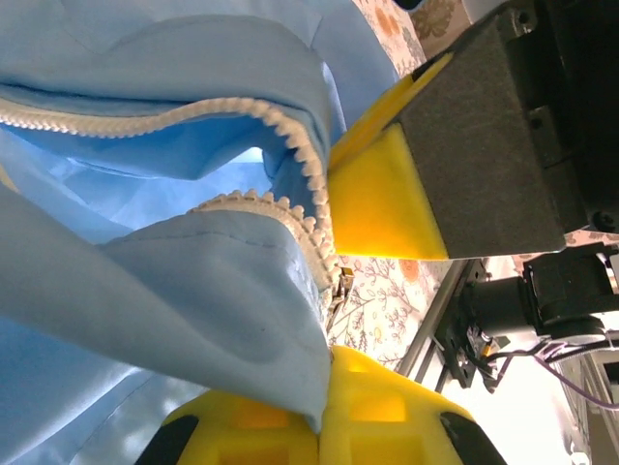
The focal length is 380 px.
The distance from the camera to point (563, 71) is 9 centimeters.
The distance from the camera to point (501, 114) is 9 centimeters.
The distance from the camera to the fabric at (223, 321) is 6 centimeters.
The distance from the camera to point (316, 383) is 6 centimeters.
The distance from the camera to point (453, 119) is 9 centimeters.
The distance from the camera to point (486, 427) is 40 centimeters.
